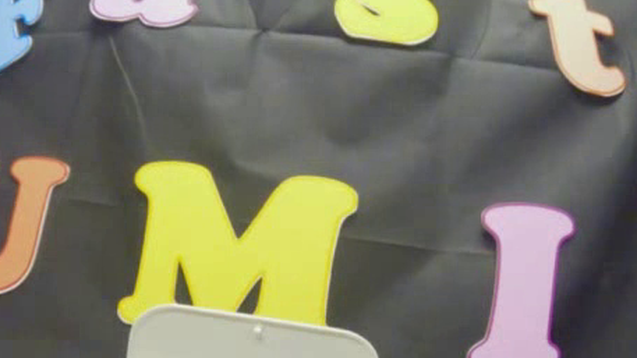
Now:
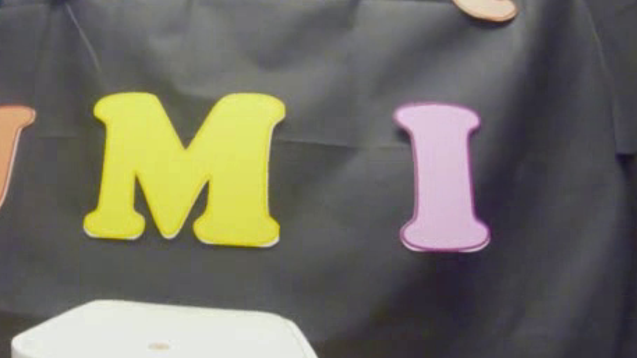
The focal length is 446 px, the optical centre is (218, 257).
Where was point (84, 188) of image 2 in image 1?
[120, 268]
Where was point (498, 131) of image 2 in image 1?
[590, 237]
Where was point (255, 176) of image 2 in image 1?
[316, 280]
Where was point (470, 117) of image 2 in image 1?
[564, 223]
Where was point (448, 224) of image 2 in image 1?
[519, 347]
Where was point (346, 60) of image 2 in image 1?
[434, 137]
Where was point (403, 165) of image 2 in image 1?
[483, 275]
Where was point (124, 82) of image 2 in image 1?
[172, 146]
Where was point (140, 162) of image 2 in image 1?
[185, 247]
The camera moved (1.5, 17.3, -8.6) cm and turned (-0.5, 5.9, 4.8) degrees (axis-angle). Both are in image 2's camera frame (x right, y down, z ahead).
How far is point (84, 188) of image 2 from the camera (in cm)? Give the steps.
Same point in image 1: (120, 268)
Lens distortion: too large to triangulate
Depth ≈ 78.6 cm
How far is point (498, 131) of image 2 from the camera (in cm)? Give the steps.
Same point in image 1: (590, 237)
Lens distortion: too large to triangulate
Depth ≈ 66.0 cm
